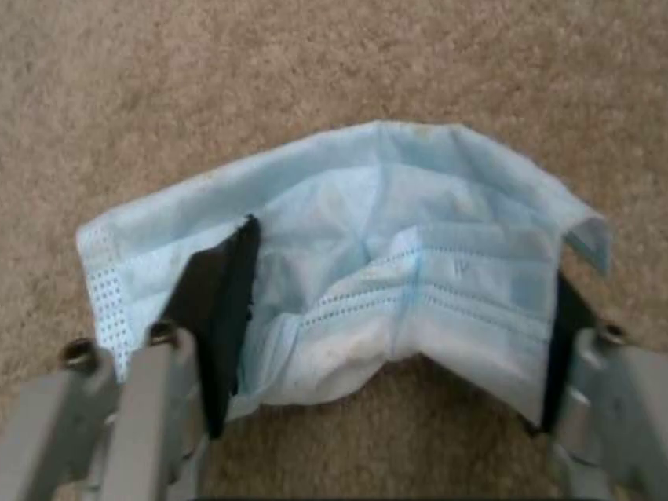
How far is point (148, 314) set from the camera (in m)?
0.13

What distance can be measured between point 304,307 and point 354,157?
0.04 metres

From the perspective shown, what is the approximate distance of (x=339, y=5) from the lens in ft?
0.53

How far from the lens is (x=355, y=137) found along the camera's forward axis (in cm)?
13.2

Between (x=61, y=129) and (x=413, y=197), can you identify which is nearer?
(x=413, y=197)

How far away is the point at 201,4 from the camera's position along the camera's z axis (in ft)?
0.55

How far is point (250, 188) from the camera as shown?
0.436 ft

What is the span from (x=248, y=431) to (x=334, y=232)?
0.06 m

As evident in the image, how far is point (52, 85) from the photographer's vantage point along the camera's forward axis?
0.16 m

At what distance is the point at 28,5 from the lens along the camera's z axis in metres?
0.17

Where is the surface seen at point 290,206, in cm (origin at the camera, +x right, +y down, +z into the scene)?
(-1.5, -1.2, 13.3)

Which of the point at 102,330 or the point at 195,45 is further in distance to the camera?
the point at 195,45

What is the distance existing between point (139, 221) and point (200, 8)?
8.2cm

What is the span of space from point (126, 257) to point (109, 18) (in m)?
0.09

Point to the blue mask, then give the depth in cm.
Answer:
(384, 281), 11.4 cm

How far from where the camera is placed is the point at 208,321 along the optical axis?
0.296 feet

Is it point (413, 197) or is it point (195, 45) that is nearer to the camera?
point (413, 197)

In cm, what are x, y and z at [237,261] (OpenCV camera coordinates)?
(-2.8, 0.3, 11.1)
